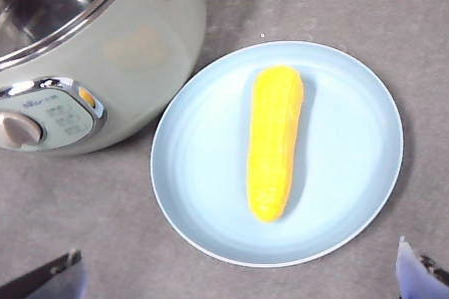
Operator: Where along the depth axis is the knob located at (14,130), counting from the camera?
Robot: It's about 34.0 cm away.
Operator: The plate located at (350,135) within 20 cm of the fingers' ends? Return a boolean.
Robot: False
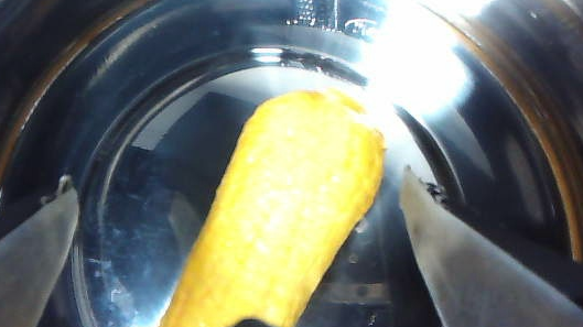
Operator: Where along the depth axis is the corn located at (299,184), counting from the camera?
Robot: It's about 12.1 cm away.
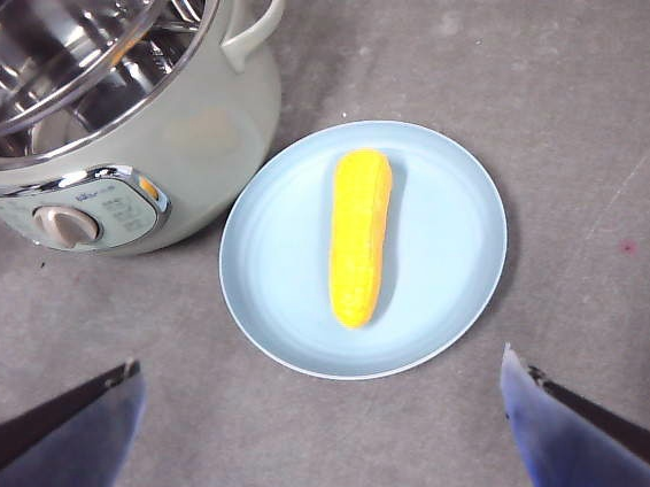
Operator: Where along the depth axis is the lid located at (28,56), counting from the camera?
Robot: It's about 42.1 cm away.
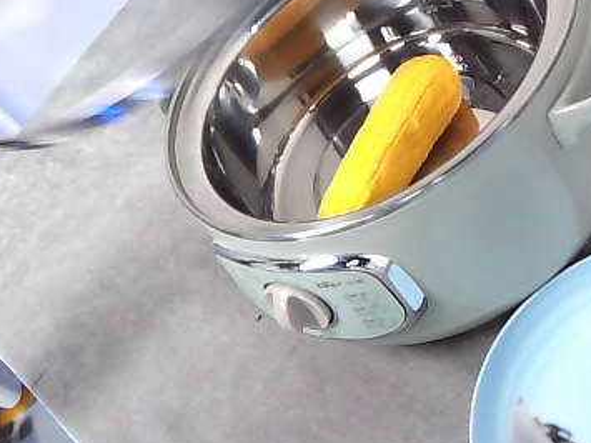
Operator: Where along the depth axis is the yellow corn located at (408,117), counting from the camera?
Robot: It's about 42.7 cm away.
